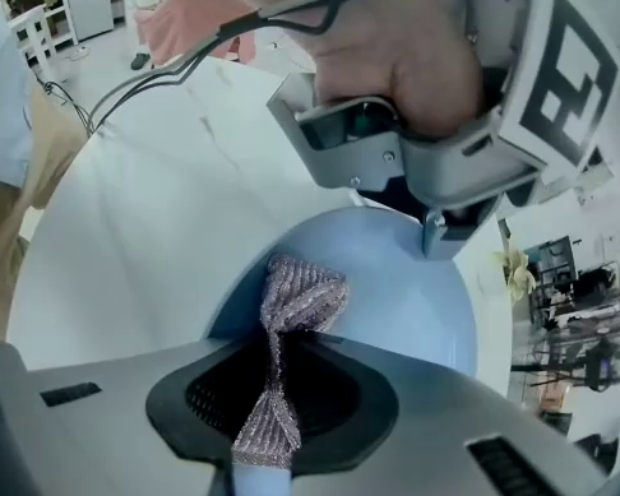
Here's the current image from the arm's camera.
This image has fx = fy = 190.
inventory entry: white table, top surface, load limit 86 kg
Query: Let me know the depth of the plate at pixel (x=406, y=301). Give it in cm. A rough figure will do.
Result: Its depth is about 16 centimeters.
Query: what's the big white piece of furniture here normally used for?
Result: putting things on
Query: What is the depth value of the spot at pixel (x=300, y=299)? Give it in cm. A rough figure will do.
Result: 11 centimeters from the camera.
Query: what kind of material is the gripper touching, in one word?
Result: fabric
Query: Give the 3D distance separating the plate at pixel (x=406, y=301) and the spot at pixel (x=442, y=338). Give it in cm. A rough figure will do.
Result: It's about 7 centimeters.
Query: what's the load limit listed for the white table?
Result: 86 kg
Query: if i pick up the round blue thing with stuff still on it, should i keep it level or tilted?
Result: level
